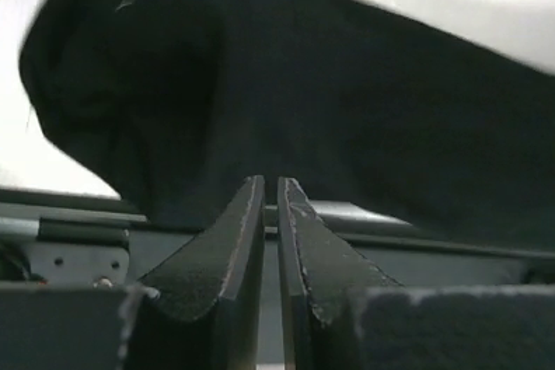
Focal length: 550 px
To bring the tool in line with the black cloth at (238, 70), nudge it left.
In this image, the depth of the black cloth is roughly 36 centimetres.
